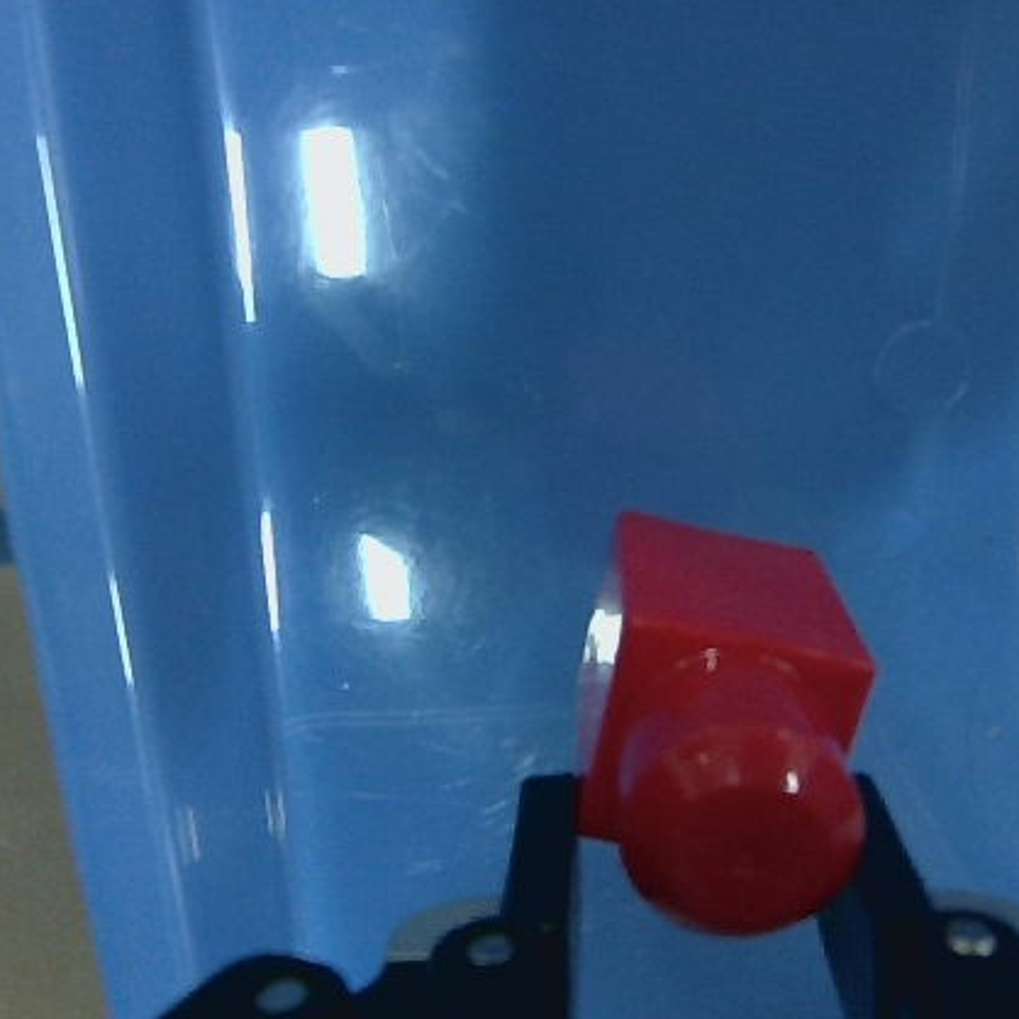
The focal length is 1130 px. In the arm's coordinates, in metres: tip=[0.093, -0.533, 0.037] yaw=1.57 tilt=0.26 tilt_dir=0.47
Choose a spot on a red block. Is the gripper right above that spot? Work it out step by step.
Red block: at (730, 666)
Spot straight below the gripper: (650, 680)
Offset right in the picture ≈ 0.003 m
Offset up in the picture ≈ 0.031 m
Picture right, in the arm's axes = (cos(yaw), sin(yaw)) = (cos(1.57), sin(1.57)) = (0.001, 1.000)
Picture up, in the arm's axes = (-sin(yaw), cos(yaw)) = (-1.000, 0.001)
Move = offset right × picture right + offset up × picture up = 0.003 × (0.001, 1.000) + 0.031 × (-1.000, 0.001) = (-0.031, 0.003) m
New position = tip + move = (0.093, -0.533) + (-0.031, 0.003) = (0.062, -0.530) m
Distance to move = √((-0.031)² + 0.003²) = 0.031 m
Lined up (within 0.02 m)? 0.031 ≥ 0.02, so no
